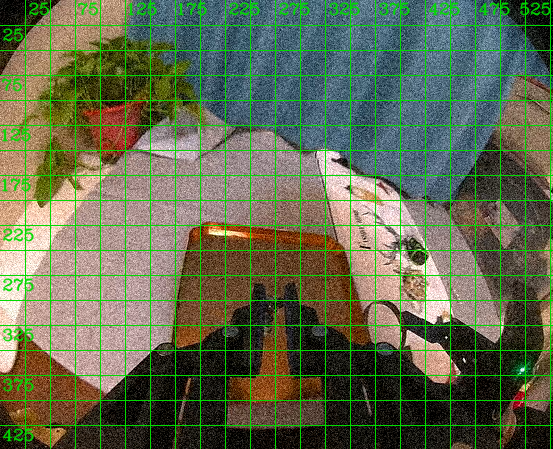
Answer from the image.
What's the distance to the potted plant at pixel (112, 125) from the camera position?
0.303 m.

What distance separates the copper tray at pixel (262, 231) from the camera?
0.346 m.

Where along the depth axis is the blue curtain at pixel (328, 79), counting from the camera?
0.445 m.

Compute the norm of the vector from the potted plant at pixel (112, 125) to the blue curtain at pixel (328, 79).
0.537 m.

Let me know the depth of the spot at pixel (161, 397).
0.039 m.

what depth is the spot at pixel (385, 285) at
0.352 m.

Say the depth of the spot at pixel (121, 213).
0.300 m.

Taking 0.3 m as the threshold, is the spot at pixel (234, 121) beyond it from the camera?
Yes.

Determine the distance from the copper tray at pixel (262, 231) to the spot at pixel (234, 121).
0.388 m.

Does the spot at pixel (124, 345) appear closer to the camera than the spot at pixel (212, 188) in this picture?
Yes.

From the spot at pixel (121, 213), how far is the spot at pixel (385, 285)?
0.495 m.

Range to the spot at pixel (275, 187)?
0.461 m.

